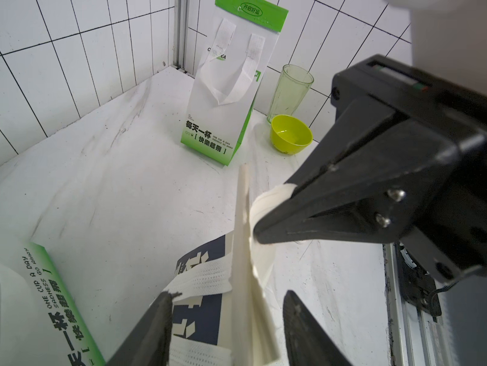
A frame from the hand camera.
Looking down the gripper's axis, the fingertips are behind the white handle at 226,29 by 36.2cm.
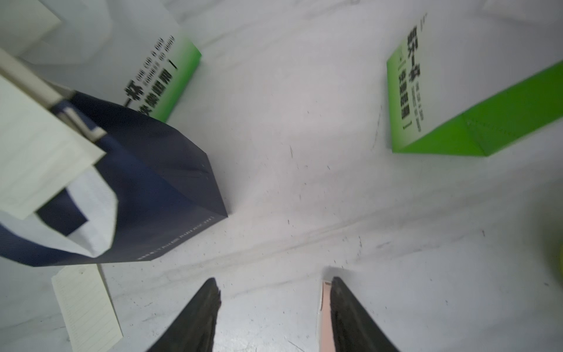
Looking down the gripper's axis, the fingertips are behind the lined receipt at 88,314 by 9.7cm.
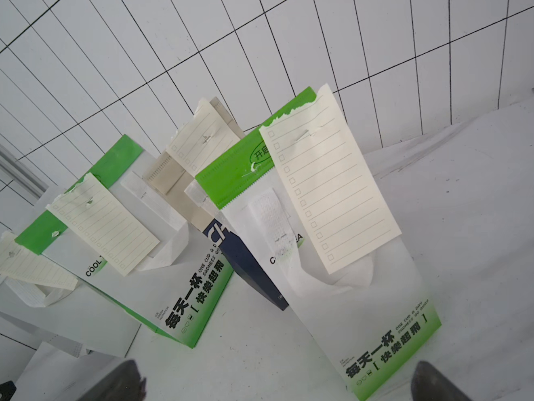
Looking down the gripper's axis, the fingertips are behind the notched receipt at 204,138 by 25.4cm.
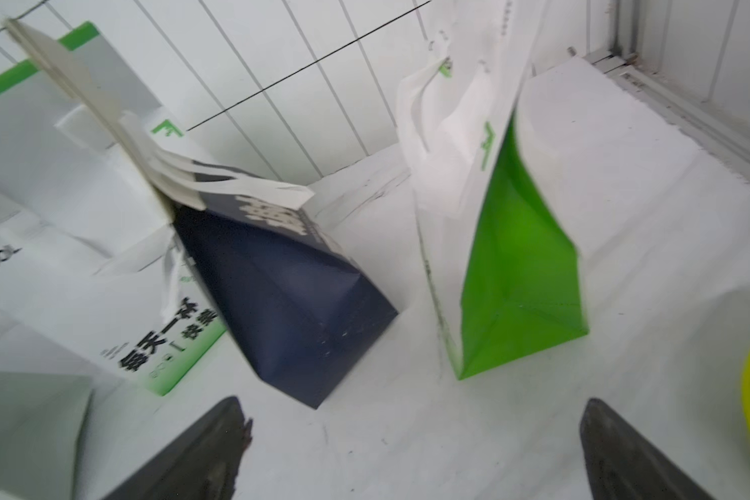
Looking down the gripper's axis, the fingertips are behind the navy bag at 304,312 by 12.1cm.
